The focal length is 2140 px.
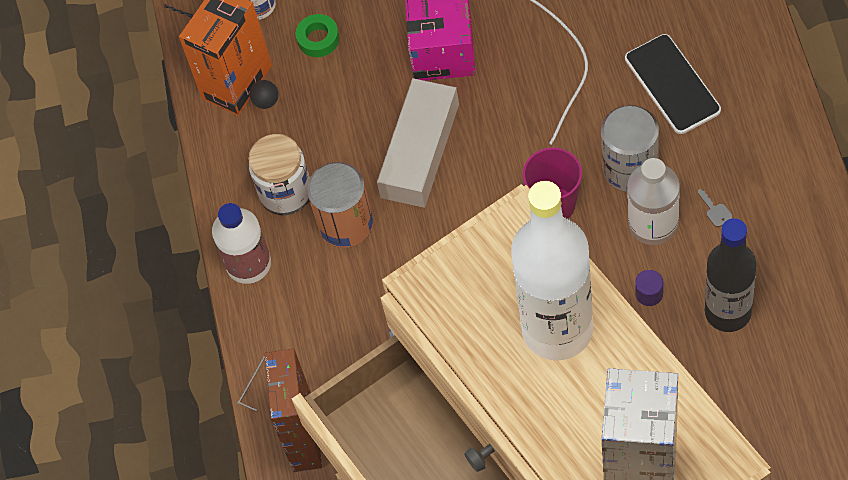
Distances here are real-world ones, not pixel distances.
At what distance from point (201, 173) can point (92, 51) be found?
49.31 inches

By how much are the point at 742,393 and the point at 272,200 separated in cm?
66.3

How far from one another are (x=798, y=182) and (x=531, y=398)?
0.740 meters

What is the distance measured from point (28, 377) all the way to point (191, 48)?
1.152m

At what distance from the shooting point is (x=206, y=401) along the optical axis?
12.273 feet

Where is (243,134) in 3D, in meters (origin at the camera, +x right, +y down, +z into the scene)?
(-0.247, -0.145, 2.934)

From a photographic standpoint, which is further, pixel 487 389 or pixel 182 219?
pixel 182 219

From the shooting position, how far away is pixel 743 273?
8.531 ft

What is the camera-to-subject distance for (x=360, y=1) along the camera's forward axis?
3.013 m

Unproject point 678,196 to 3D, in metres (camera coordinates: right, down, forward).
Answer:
(0.324, -0.055, 2.727)

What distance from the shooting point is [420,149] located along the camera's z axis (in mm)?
2841

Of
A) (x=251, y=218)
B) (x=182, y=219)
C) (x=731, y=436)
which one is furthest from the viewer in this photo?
(x=182, y=219)

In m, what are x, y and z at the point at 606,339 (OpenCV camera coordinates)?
(0.192, 0.105, 2.255)

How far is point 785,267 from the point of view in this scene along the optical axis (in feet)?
9.078

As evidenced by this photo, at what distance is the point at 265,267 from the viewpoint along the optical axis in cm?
282.0

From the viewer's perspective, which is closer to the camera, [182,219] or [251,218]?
[251,218]

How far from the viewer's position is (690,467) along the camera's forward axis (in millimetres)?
2183

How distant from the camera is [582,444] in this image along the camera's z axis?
2.205 meters

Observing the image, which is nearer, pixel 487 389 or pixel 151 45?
pixel 487 389

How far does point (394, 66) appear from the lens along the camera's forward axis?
2.959m

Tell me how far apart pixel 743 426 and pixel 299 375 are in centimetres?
56.0

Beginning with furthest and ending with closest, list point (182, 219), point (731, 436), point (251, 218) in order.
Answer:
point (182, 219) > point (251, 218) > point (731, 436)

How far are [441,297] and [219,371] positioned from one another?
1.526 metres
